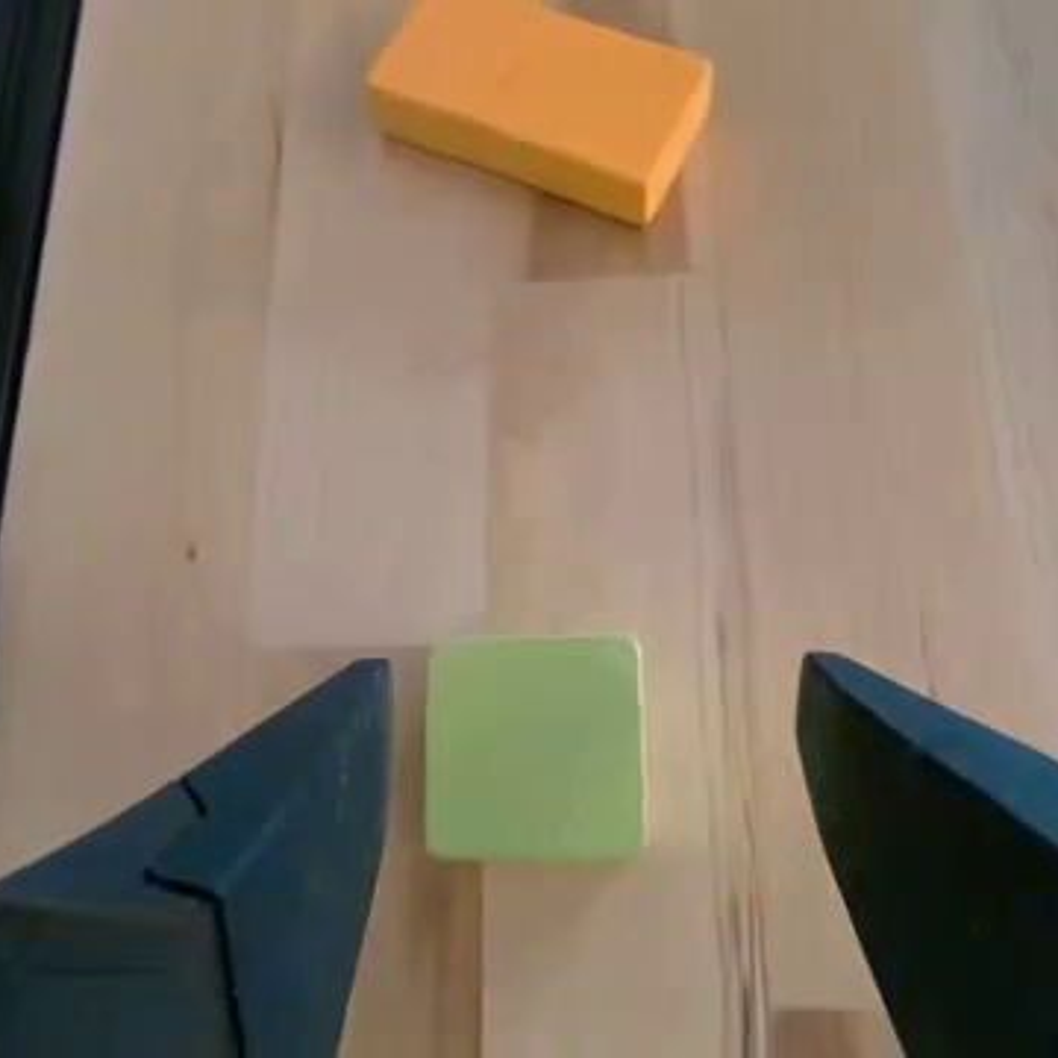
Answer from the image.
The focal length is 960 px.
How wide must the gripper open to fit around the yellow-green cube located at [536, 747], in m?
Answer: 0.030 meters, roughly.
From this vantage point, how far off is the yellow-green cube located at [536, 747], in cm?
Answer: Roughly 13.1 centimeters.
